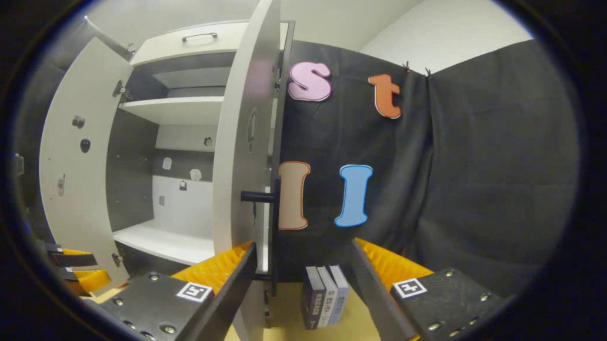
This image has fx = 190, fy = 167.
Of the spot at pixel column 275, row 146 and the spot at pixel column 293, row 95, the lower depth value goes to the spot at pixel column 275, row 146.
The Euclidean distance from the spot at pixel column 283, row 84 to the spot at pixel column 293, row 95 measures 0.374m.
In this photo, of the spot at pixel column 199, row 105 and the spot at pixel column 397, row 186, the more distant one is the spot at pixel column 397, row 186.
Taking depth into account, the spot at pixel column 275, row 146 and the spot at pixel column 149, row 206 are 0.593m apart.
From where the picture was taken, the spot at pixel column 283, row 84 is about 0.390m away.
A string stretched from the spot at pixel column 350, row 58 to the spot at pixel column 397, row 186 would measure 0.753m.
